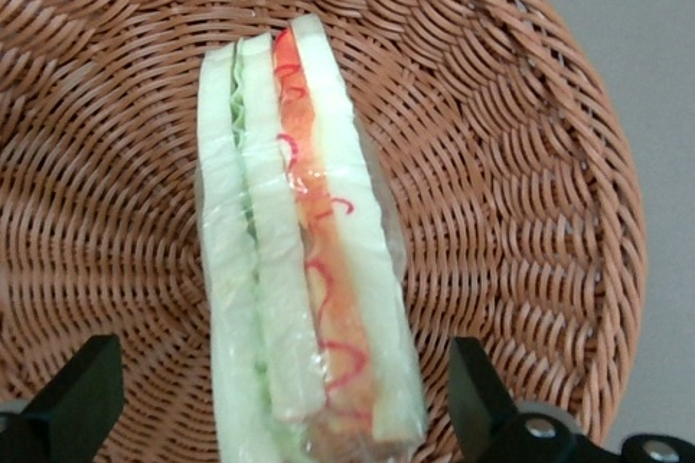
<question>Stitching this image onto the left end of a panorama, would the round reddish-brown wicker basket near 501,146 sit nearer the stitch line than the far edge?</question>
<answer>Yes.</answer>
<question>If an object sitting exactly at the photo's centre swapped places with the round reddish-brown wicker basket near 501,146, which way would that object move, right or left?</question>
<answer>Right.</answer>
